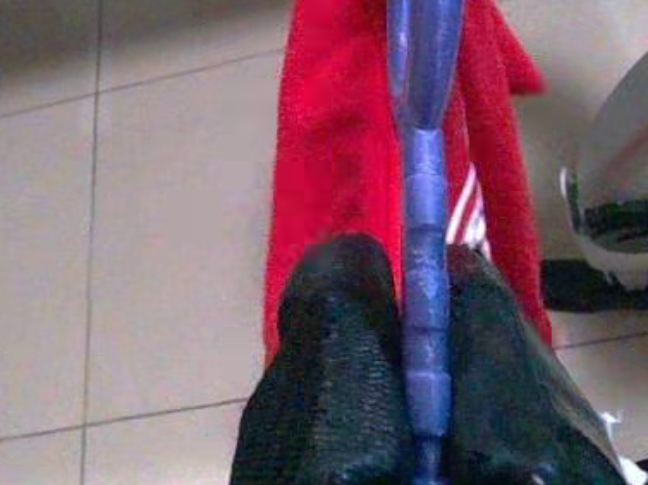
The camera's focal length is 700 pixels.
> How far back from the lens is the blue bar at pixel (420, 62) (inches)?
The camera is 2.9 inches from the blue bar at pixel (420, 62).
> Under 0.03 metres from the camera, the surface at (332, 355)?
No
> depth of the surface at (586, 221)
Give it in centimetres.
Approximately 59.6 centimetres.
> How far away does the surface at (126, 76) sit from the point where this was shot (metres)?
The camera is 1.119 metres from the surface at (126, 76).
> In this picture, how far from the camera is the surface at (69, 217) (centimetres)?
It's about 103.8 centimetres away.
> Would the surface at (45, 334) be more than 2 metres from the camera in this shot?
No
